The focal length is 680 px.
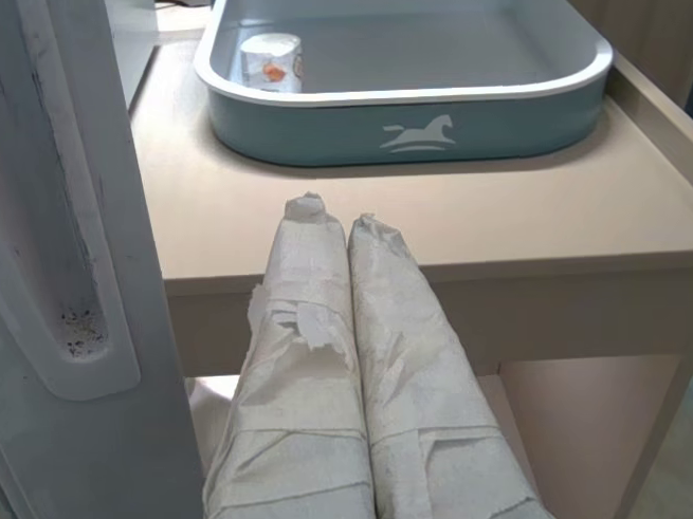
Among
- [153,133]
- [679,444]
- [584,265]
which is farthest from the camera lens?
[679,444]

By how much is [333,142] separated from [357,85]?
16.5 cm

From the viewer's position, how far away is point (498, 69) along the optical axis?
701mm

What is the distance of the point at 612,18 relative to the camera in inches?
42.90

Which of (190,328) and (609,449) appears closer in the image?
(190,328)

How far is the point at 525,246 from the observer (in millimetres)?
468

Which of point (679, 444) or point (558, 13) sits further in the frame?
point (679, 444)

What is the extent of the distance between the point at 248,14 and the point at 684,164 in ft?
1.59

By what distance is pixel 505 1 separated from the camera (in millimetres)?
812

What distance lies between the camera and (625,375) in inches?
25.14

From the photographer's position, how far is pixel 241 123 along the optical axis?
21.47 inches

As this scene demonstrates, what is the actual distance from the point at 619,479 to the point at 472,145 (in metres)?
0.35

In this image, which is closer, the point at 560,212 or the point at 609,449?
the point at 560,212

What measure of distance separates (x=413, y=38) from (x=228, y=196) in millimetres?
354

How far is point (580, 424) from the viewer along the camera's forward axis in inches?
29.36

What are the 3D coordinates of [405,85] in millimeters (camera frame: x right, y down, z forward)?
(55, -167, 677)

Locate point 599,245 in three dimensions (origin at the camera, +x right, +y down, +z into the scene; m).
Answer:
(0.164, -0.009, 0.468)

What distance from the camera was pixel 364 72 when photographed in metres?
0.70

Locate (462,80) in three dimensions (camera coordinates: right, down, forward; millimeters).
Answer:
(110, -172, 686)

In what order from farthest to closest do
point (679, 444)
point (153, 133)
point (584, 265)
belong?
point (679, 444)
point (153, 133)
point (584, 265)

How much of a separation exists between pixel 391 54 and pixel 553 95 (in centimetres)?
24.4

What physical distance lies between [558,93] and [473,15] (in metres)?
0.32

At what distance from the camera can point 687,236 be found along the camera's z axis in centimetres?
47.7
